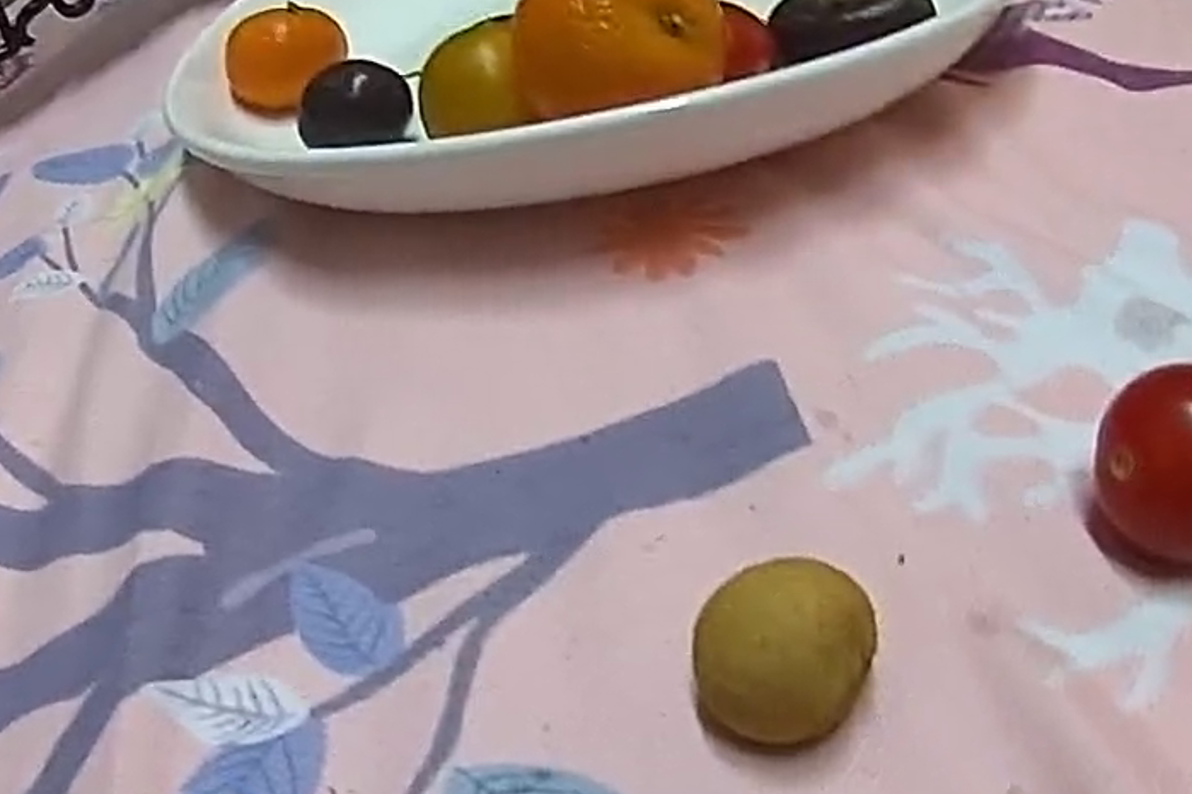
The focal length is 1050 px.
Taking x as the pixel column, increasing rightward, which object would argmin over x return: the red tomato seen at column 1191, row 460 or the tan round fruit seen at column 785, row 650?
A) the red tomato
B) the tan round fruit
B) the tan round fruit
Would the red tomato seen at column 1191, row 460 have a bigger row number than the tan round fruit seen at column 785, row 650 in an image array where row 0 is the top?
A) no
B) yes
A) no
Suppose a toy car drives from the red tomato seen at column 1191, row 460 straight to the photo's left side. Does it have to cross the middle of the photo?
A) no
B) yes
B) yes
